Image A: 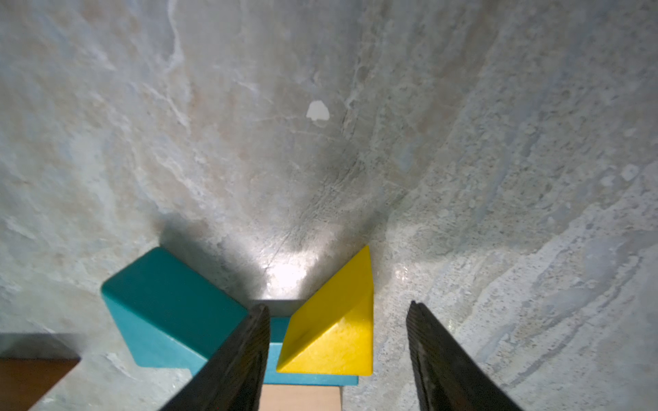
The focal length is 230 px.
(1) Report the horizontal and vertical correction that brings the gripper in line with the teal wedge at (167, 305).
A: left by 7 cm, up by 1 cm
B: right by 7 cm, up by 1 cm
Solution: A
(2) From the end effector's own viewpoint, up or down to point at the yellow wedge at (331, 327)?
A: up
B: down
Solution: A
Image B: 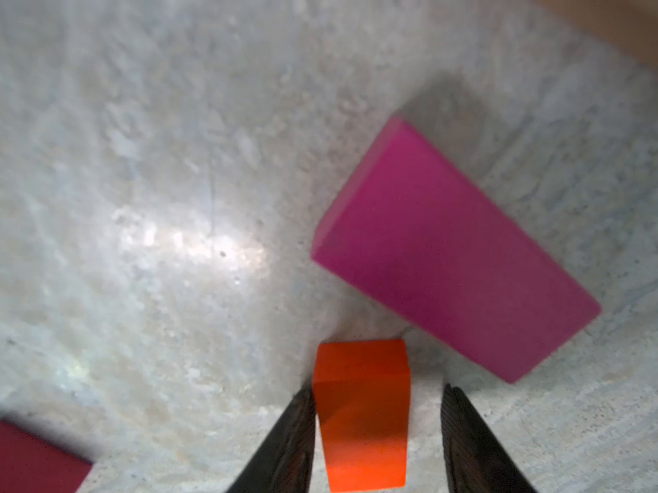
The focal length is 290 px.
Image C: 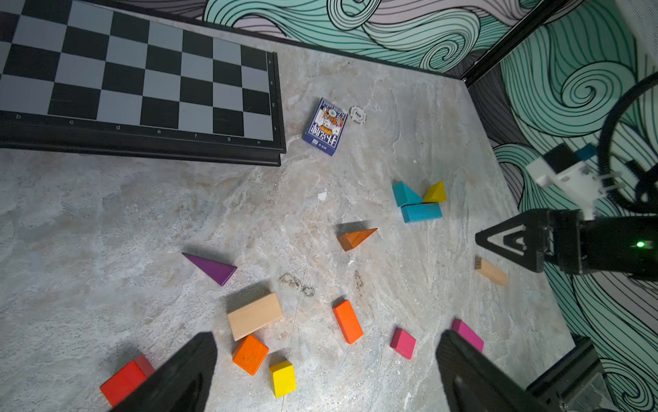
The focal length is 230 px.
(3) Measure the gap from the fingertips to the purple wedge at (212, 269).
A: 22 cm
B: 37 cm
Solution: A
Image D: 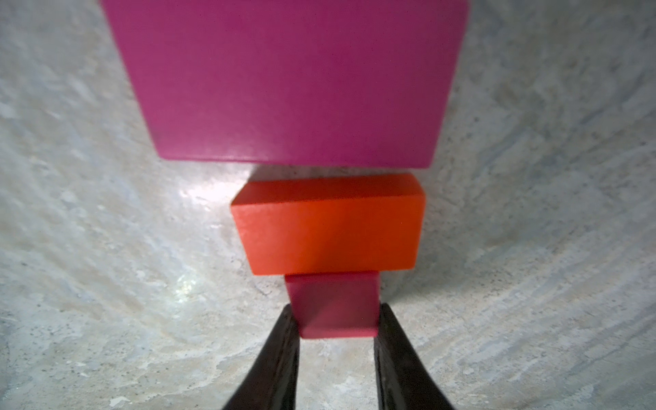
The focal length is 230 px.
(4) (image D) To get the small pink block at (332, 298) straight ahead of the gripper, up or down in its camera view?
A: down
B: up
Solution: B
